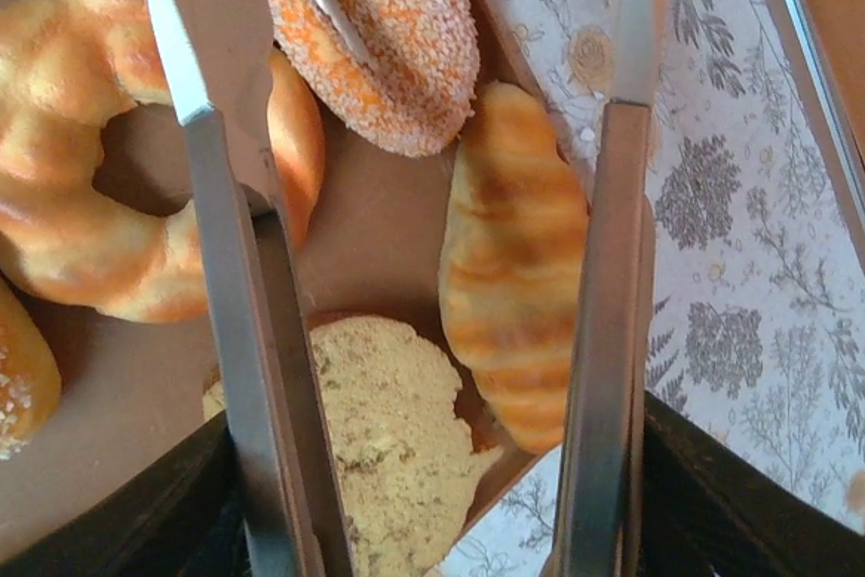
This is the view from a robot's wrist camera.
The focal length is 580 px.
1. How much approach distance remains between the fingertips and the crumb-coated oval roll at pixel [6, 383]? A rough figure will do.
4 centimetres.
2. So if I just push forward from here, do I pass within 4.9 centimetres of the crumb-coated oval roll at pixel [6, 383]? Return a boolean.
False
